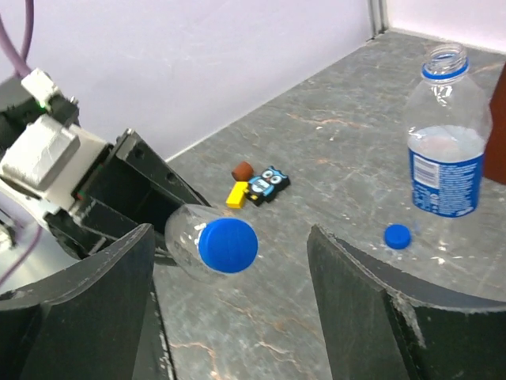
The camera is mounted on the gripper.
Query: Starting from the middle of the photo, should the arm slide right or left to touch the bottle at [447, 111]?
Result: right
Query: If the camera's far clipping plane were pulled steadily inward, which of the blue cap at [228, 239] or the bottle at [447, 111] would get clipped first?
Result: the bottle
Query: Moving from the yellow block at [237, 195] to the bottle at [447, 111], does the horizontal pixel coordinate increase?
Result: yes
